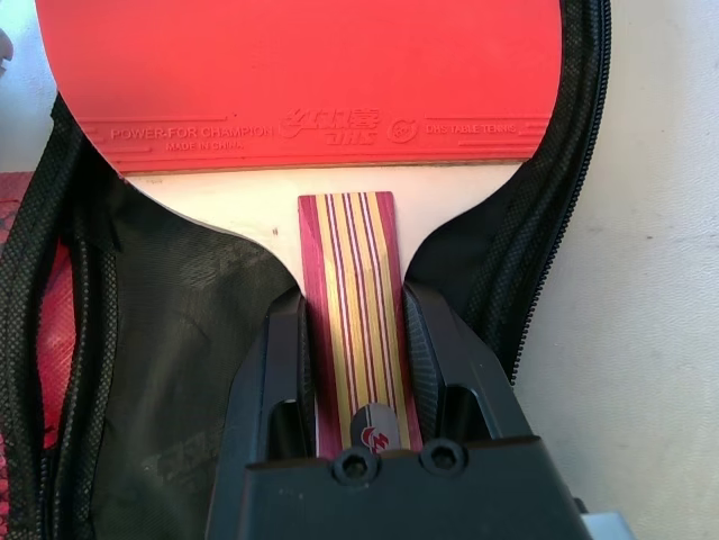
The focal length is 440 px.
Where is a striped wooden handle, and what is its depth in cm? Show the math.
Pixel: (349, 271)
Opposite edges: (345, 193), (366, 404)
Apparent span = √((366 - 345)² + (404 - 193)²) = 212 px
Physical span ≈ 5.5 cm
Depth = focal length · physical span / apparent span = 440 · 5.5 / 212 = 11.4 cm
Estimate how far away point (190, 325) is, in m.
0.133
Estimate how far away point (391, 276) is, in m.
0.113
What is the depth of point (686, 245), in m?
0.131
